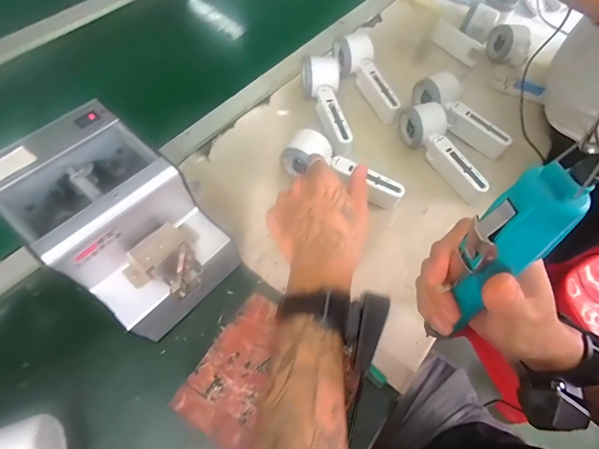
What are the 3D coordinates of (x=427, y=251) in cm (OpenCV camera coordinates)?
(16.6, 3.5, 44.1)

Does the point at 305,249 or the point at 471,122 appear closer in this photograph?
the point at 305,249

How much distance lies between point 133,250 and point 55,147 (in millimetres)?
112

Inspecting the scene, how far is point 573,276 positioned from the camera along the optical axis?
0.686m

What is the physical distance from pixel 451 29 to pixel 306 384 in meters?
0.618

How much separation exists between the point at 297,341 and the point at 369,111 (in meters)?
0.405

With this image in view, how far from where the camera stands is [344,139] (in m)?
0.483

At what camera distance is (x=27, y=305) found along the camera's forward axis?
1.343ft

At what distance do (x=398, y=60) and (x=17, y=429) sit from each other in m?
0.685

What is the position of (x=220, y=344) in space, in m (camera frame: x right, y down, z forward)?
(-0.077, 0.119, 0.359)

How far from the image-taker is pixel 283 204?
351 millimetres

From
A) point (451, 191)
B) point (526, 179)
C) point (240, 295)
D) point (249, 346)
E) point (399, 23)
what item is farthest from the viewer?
point (399, 23)

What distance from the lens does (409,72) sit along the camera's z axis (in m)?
0.597

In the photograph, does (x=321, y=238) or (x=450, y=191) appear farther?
(x=450, y=191)

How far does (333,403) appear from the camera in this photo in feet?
0.894

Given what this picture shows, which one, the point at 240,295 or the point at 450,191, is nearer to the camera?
the point at 240,295

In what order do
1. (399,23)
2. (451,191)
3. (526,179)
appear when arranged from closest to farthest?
(526,179) < (451,191) < (399,23)

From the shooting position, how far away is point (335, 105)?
1.659ft

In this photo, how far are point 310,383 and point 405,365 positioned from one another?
0.163 m

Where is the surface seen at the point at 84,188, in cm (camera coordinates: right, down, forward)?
(-18.8, -3.2, 33.3)

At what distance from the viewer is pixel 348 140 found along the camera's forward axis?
0.481 meters

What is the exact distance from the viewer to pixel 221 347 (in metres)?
0.357

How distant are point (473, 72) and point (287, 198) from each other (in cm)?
46.1
